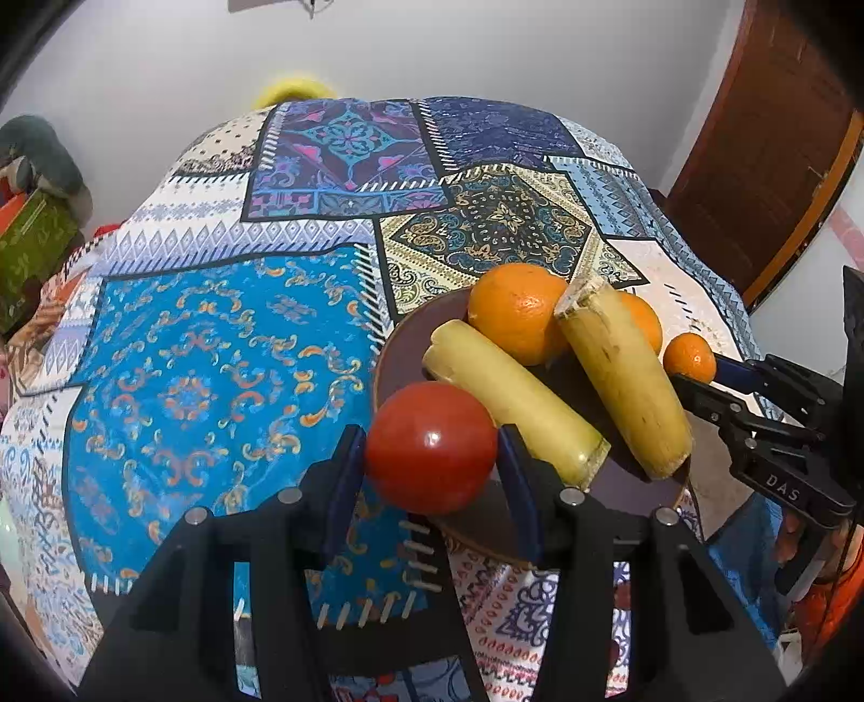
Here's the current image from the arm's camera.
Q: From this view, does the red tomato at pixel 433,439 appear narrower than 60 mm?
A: yes
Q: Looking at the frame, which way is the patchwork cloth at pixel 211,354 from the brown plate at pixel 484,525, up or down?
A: up
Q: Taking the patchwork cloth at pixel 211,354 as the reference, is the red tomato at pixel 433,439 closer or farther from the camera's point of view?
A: closer
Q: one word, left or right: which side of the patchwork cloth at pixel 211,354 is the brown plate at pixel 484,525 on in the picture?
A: right
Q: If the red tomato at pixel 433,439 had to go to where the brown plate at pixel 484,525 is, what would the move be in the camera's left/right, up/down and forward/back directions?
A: right 22 mm, down 47 mm and forward 26 mm
